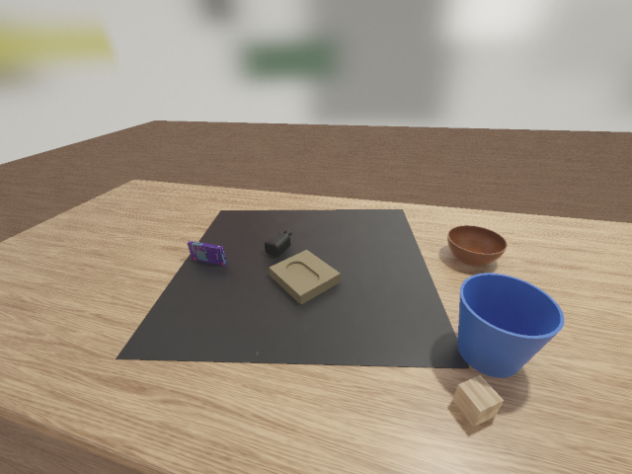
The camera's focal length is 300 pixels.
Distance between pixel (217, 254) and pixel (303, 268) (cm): 14.6
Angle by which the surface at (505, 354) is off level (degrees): 80
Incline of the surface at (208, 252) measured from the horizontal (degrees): 89
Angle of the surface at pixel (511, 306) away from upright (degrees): 10
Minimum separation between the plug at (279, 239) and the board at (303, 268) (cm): 3.1
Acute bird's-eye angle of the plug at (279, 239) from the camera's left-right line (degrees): 61
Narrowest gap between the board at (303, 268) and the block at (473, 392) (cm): 20.6
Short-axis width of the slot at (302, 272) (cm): 3.1
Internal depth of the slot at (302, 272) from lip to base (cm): 0.5
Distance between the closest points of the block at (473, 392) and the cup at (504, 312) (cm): 2.0
